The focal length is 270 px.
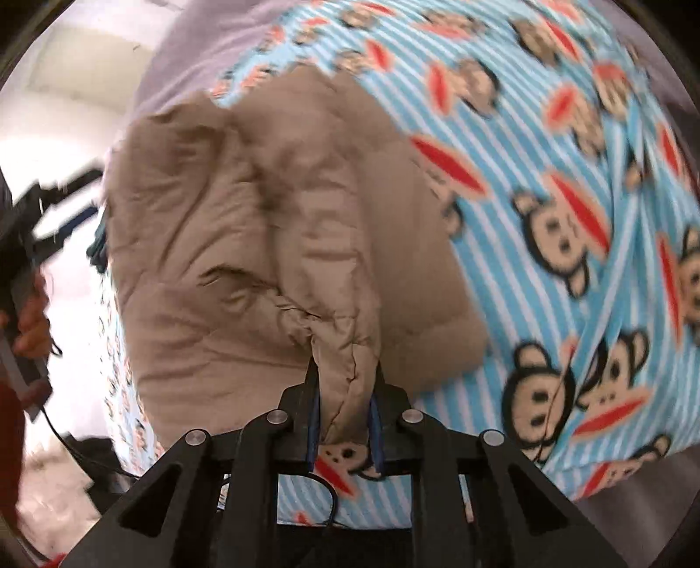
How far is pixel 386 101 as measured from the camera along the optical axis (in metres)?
0.161

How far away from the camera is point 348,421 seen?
0.086m

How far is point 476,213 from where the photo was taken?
0.415 ft

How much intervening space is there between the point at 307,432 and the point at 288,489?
5.55 inches

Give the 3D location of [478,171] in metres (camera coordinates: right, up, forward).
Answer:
(0.077, 0.071, 0.127)

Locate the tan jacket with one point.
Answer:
(271, 245)

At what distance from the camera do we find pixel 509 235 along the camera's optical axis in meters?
0.117

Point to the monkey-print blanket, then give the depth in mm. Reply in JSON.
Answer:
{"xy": [569, 245], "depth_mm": 100}

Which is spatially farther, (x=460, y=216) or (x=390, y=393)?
(x=460, y=216)

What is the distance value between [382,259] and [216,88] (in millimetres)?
504

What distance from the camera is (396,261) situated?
0.133 m

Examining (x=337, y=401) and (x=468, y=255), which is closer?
(x=337, y=401)

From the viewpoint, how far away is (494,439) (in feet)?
0.200

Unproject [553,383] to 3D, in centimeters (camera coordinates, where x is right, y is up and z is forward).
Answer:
(10.3, -4.2, 9.8)

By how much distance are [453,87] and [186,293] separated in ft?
0.696

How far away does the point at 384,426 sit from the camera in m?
0.071

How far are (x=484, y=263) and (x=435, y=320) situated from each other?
0.039 m

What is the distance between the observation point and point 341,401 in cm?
8.4

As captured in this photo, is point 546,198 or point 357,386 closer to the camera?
point 357,386
